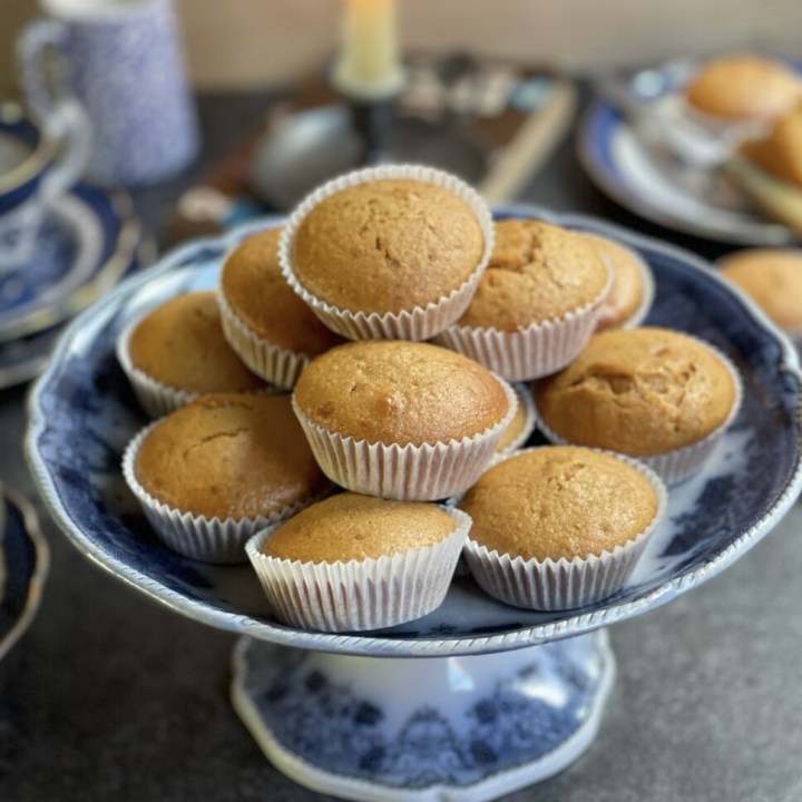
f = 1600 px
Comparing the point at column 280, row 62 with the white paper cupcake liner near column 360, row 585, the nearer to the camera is the white paper cupcake liner near column 360, row 585.
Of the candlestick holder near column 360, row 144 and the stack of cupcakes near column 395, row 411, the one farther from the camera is the candlestick holder.
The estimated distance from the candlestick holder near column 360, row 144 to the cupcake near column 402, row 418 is 0.40 meters.
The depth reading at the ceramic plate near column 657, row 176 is 0.86 meters.
